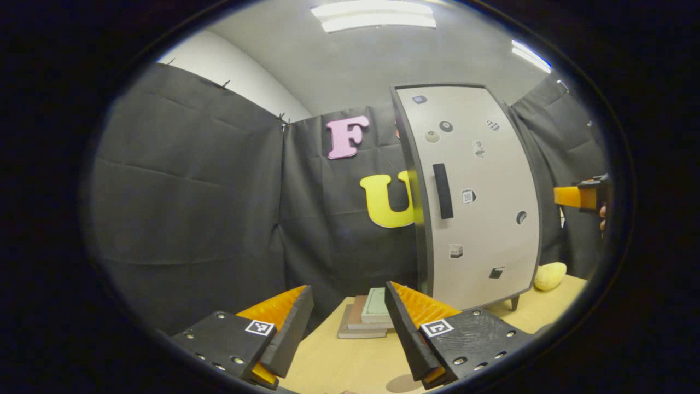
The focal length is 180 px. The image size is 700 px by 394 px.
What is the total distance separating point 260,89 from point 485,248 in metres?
2.307

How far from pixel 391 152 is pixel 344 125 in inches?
16.22

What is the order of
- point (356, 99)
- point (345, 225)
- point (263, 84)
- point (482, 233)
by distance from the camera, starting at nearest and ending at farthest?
point (482, 233)
point (345, 225)
point (263, 84)
point (356, 99)

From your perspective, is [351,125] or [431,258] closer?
[431,258]

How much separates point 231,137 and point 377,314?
1.195 meters

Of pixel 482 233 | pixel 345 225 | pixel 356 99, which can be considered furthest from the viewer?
pixel 356 99

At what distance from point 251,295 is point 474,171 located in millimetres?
1144

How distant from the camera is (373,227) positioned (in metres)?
0.915

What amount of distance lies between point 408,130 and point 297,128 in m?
1.005

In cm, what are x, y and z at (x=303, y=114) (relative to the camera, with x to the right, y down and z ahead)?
(-71.1, -152.8, 240.2)

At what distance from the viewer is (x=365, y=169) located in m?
1.012

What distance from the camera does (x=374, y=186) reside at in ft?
3.129

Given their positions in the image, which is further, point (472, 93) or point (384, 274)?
point (384, 274)

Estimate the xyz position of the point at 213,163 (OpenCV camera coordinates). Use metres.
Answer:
(-0.675, -0.202, 0.659)

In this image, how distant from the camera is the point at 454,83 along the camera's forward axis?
443 mm

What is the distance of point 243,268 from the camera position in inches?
28.13

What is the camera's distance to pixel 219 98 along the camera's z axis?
0.649m

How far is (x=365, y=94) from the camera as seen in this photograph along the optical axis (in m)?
2.245

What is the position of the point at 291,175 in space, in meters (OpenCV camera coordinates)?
(-0.367, -0.170, 1.075)

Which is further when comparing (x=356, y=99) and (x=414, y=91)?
(x=356, y=99)

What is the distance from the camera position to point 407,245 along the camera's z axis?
84.3 cm

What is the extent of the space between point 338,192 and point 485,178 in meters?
0.768

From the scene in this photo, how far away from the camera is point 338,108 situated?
2.603 metres
